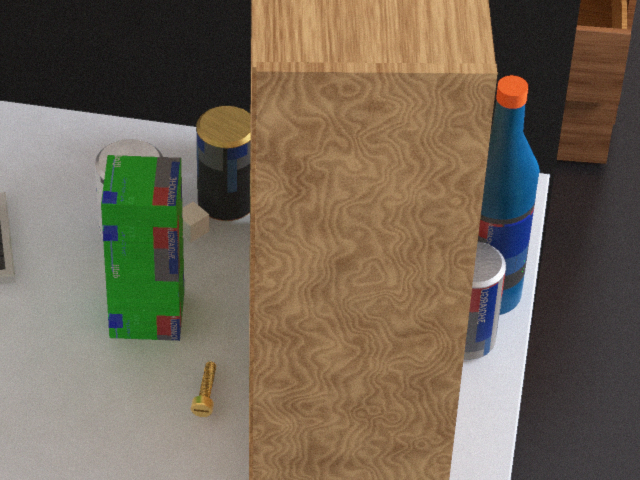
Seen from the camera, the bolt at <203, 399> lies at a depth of 2.2 m.
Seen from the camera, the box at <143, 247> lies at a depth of 2.2 m.
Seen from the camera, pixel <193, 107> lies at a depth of 2.9 m.
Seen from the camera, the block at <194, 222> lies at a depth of 2.4 m.
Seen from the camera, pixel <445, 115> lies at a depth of 1.7 m.
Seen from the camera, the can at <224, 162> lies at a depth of 2.3 m.
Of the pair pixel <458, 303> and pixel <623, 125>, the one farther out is pixel <623, 125>.
